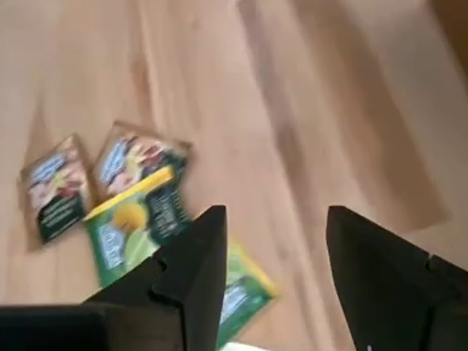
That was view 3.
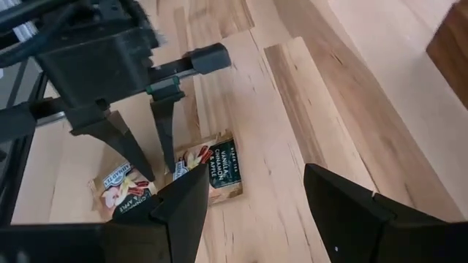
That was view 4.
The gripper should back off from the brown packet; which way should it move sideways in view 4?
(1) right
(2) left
1
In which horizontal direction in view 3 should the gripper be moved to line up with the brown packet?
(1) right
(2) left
2
